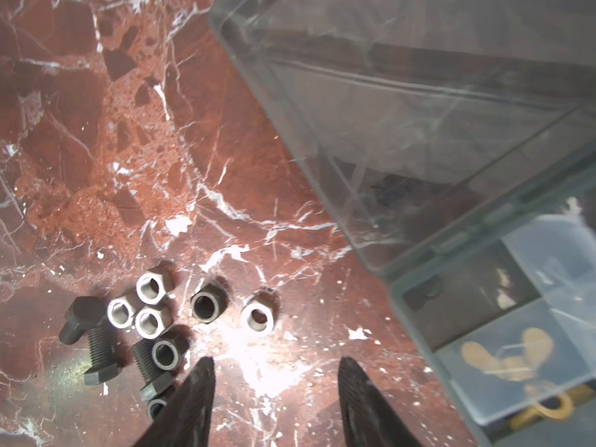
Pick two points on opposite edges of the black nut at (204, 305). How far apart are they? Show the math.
Real size ~ 2.8 cm
Endpoints: (194, 316), (222, 290)
Size in pixels = sqrt((222 - 194)**2 + (316 - 290)**2) = 38 px
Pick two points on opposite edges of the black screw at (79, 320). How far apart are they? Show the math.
Real size ~ 2.3 cm
Endpoints: (69, 307), (88, 330)
Size in pixels = sqrt((88 - 69)**2 + (330 - 307)**2) = 30 px
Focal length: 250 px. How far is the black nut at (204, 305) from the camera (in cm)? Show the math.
Depth = focal length * real size / size in pixels = 250 * 2.8 / 38 = 18.4 cm
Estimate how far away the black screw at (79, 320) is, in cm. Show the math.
Depth = focal length * real size / size in pixels = 250 * 2.3 / 30 = 19.2 cm
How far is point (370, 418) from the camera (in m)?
0.065
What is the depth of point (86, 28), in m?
0.206
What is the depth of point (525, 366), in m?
0.157
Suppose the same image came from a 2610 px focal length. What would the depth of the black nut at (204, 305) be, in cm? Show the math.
Depth = focal length * real size / size in pixels = 2610 * 2.8 / 38 = 192.3 cm
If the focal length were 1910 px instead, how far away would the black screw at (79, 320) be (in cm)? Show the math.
Depth = focal length * real size / size in pixels = 1910 * 2.3 / 30 = 146.4 cm
